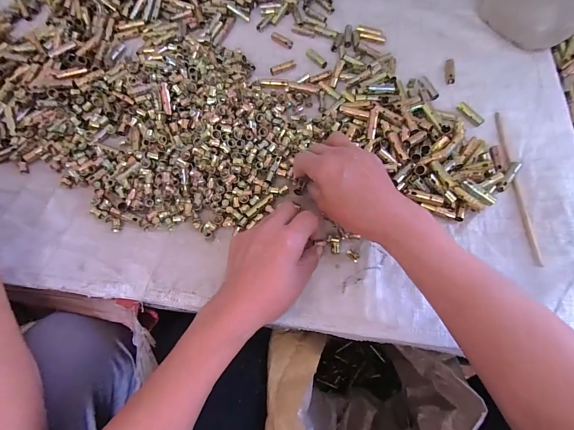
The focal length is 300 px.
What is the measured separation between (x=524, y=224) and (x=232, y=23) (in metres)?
0.529

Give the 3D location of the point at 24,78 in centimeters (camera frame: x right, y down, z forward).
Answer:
(-39.7, -20.7, 45.9)

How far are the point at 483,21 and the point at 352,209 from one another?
1.460ft

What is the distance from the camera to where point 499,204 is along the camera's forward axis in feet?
1.196

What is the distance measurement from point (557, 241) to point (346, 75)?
341 mm

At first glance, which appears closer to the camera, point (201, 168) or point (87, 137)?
point (201, 168)

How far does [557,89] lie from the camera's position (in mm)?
433

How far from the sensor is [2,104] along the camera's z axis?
44.0cm

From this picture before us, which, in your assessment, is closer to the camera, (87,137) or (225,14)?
(87,137)

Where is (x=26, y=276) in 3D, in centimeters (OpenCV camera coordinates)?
(-29.0, 6.9, 33.9)

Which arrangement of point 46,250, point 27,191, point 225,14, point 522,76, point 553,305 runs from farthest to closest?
point 225,14 → point 522,76 → point 27,191 → point 46,250 → point 553,305

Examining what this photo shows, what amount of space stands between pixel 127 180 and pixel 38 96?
0.681ft

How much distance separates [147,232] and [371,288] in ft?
0.863

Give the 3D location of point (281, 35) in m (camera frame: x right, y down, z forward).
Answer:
(-0.010, -0.295, 0.499)

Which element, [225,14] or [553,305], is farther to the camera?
[225,14]

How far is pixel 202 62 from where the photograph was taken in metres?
0.436

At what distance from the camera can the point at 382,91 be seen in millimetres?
415

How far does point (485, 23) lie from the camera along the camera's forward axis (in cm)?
48.6

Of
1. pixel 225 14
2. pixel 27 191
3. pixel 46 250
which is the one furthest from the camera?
pixel 225 14

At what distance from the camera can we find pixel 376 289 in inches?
12.90

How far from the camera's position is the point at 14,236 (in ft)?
1.210

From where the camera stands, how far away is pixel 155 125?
1.342 ft

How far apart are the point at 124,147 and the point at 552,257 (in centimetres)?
52.7
